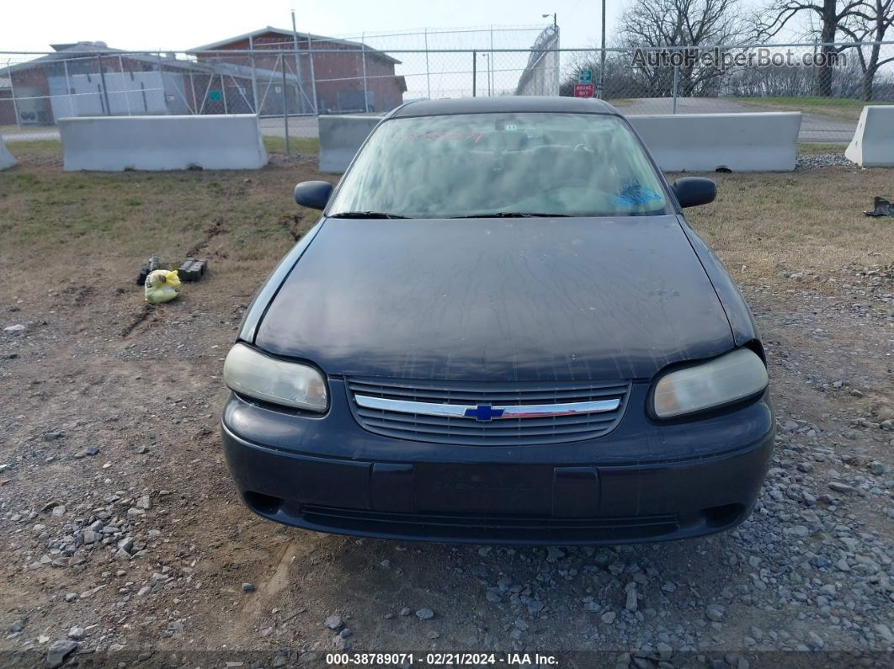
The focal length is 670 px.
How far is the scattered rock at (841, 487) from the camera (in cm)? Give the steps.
Opposite edges: (828, 484), (855, 491)
True span ≈ 11.7 cm
Apparent span = √((855 - 828)² + (491 - 484)²) = 28 px
Depth = focal length · true span / apparent span = 670 · 11.7 / 28 = 280.0 cm
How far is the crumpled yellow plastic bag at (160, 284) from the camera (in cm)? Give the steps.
Opposite edges: (144, 285), (181, 285)
True span ≈ 29.0 cm
Apparent span = 181 - 144 = 37 px
Depth = focal length · true span / apparent span = 670 · 29.0 / 37 = 525.1 cm
